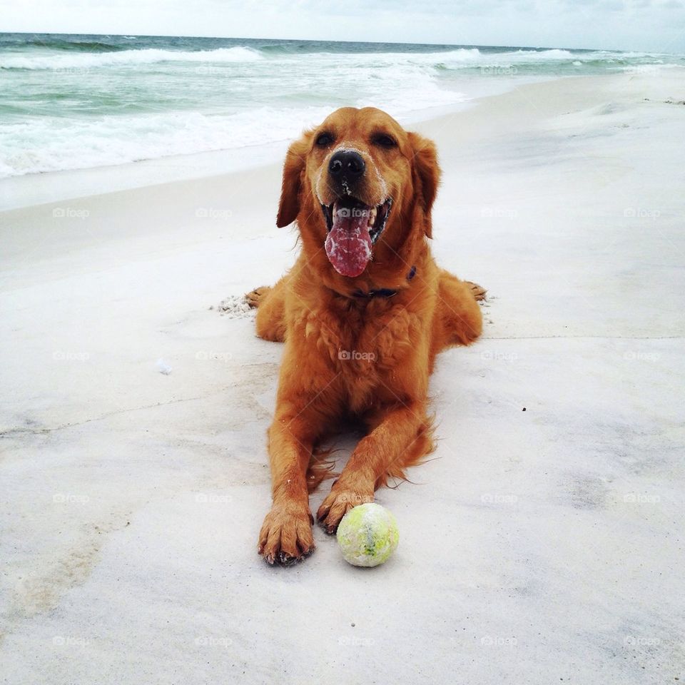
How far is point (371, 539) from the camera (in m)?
0.753
